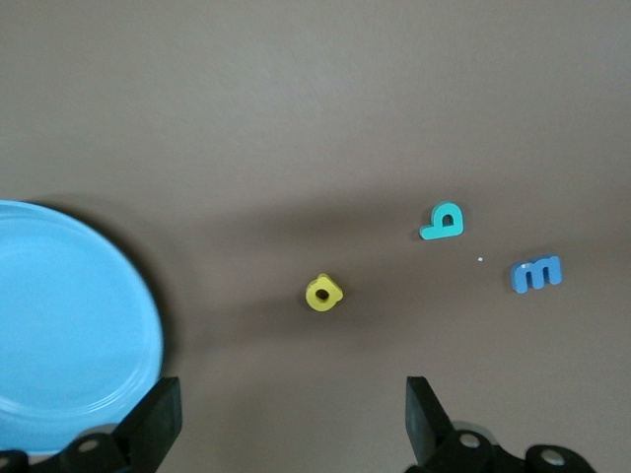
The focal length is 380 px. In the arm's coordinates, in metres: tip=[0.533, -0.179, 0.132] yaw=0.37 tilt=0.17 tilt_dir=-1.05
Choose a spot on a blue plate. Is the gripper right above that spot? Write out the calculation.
Blue plate: at (82, 332)
Going straight down, the gripper lands at: (300, 276)
Error right in the image: about -0.170 m
Error up in the image: about -0.037 m
Image right, in the arm's axes = (cos(yaw), sin(yaw)) = (cos(0.37), sin(0.37)) = (0.932, 0.362)
Image up, in the arm's axes = (-sin(yaw), cos(yaw)) = (-0.362, 0.932)
Move = error right * image right + error up * image up = -0.170 * (0.932, 0.362) + (-0.037) * (-0.362, 0.932) = (-0.145, -0.096) m
Goal = tip + move = (0.533, -0.179) + (-0.145, -0.096) = (0.388, -0.275) m
Length of the move = sqrt((-0.145)^2 + (-0.096)^2) = 0.174 m
Lined up (within 0.02 m)? 0.174 >= 0.02, so no
